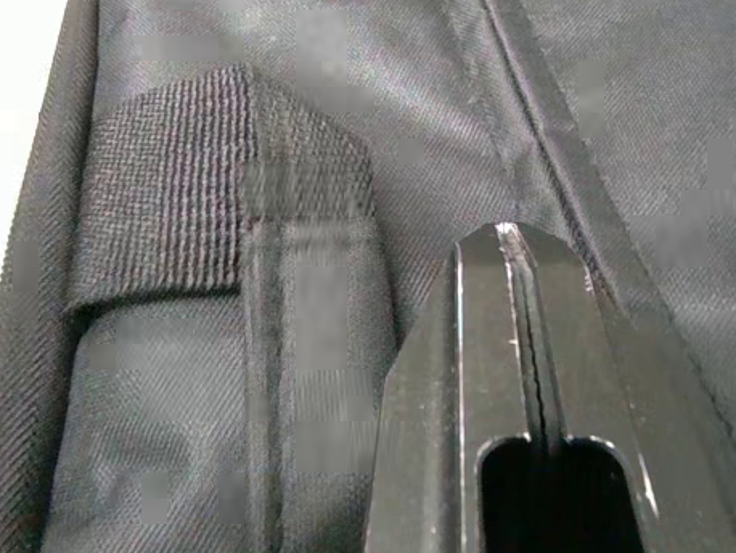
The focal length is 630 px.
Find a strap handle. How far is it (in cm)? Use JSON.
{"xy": [227, 222], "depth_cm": 9.8}
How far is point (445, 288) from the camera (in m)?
0.075
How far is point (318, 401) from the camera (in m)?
0.081
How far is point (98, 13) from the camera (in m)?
0.146
